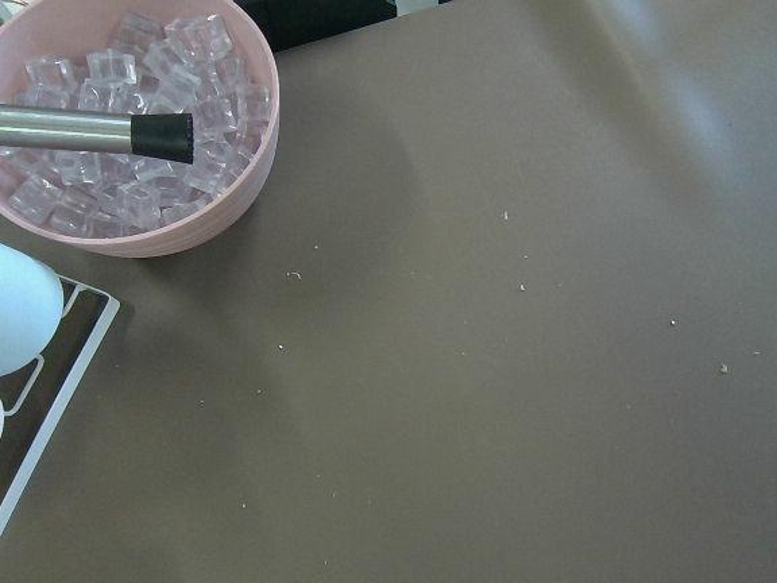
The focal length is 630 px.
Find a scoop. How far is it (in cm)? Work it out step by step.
Position in the image: (154, 135)
Edge pixels: (95, 149), (97, 112)
Size in pixels = √((97 − 95)² + (149 − 112)²) = 37 px
Actual size ≈ 2.3 cm
Distance from the camera = focal length × actual size / size in pixels = 630 × 2.3 / 37 = 39.2 cm
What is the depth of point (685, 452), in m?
0.434
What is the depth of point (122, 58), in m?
0.425
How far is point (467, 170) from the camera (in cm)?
48.8
